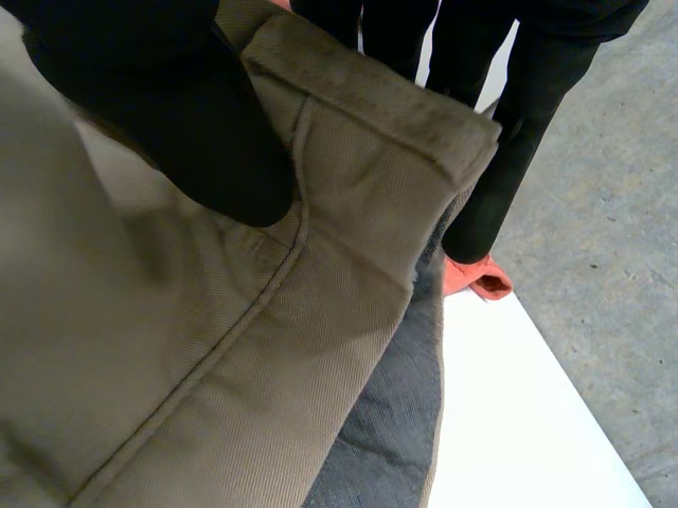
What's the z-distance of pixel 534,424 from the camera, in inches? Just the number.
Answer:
11.3
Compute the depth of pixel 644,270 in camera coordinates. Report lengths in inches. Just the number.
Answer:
18.7
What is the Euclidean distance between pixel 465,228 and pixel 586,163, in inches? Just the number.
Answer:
22.1
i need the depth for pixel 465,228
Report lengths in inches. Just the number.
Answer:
5.1
